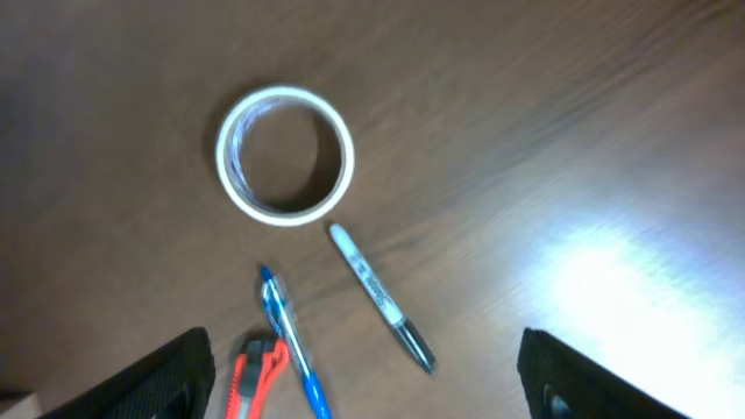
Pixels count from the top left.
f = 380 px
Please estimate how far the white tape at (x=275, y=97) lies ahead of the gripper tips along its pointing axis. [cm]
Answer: 19 centimetres
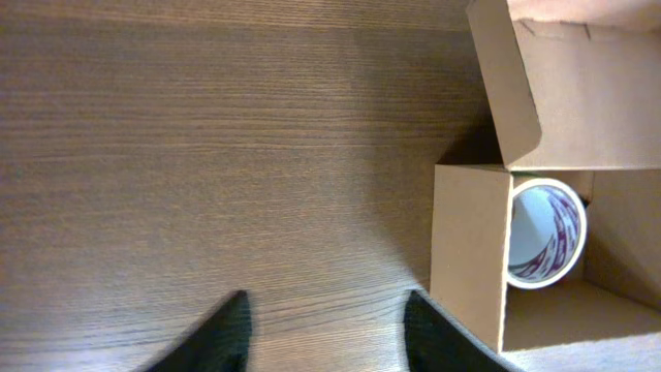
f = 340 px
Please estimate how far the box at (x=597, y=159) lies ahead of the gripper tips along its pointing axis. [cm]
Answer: 15 centimetres
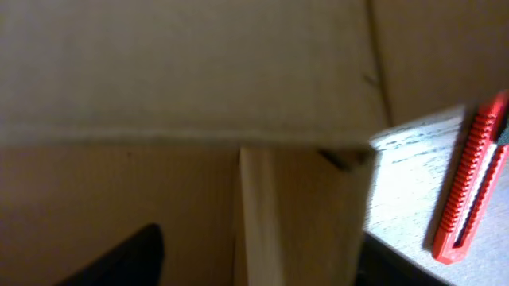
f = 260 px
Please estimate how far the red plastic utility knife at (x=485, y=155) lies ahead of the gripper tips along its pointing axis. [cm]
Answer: 7 centimetres
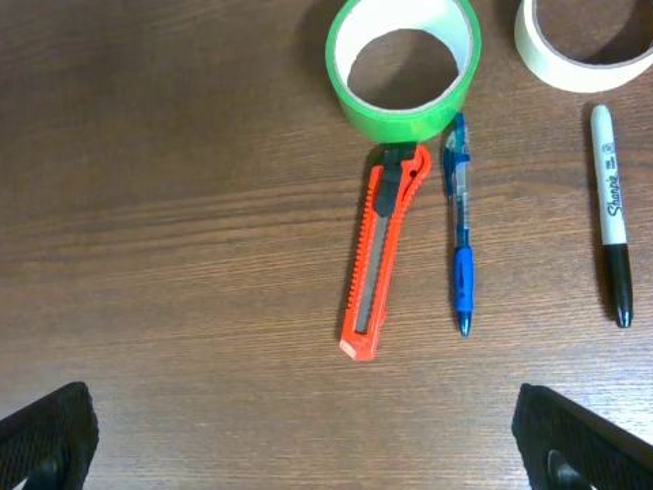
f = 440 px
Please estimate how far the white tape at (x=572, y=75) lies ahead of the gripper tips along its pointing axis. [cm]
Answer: 22 centimetres
